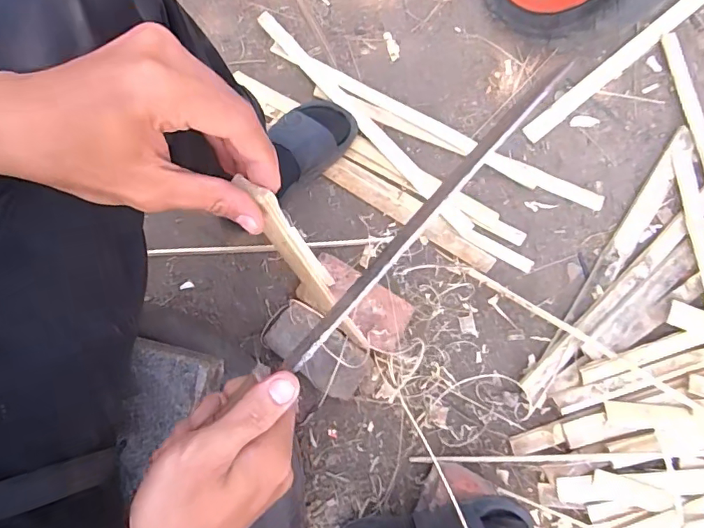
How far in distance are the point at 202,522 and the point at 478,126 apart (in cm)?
77.4

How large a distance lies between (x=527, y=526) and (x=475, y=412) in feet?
0.564

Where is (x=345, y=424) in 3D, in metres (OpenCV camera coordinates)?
(-0.012, 0.249, 0.783)

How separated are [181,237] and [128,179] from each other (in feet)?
1.996

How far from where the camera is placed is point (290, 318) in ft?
2.430

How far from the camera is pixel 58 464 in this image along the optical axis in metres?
0.378

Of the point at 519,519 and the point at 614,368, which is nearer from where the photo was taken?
the point at 519,519

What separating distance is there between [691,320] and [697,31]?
1.784 feet

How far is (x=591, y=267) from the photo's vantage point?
0.826 m

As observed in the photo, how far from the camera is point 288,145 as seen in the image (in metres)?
0.782

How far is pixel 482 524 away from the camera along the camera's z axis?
644 mm

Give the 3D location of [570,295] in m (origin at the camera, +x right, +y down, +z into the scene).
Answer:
(0.353, 0.049, 0.819)

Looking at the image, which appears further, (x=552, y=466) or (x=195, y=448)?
(x=552, y=466)

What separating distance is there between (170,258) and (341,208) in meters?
0.298

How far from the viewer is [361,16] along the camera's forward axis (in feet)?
2.914

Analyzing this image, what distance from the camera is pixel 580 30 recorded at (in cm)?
71.1

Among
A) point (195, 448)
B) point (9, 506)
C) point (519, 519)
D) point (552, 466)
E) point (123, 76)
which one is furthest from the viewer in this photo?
point (552, 466)

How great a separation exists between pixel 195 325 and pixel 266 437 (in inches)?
13.72

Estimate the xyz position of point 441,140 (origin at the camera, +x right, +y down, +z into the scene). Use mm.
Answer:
(154, -218, 851)

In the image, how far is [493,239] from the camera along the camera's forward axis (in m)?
0.831

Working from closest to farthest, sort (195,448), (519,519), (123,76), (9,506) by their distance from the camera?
(123,76), (195,448), (9,506), (519,519)

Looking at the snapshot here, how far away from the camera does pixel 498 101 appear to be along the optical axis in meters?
0.879

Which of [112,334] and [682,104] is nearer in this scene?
[112,334]
